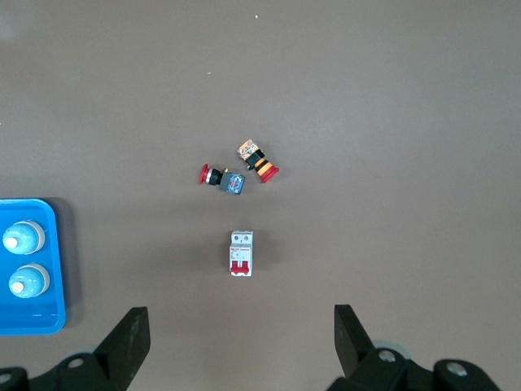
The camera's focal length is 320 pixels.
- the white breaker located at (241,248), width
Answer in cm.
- 3.7 centimeters
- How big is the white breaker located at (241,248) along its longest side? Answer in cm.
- 7.7 centimeters
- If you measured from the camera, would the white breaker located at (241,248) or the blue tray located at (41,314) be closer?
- The white breaker
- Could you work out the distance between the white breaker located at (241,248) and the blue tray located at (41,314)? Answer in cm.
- 44.1 centimeters
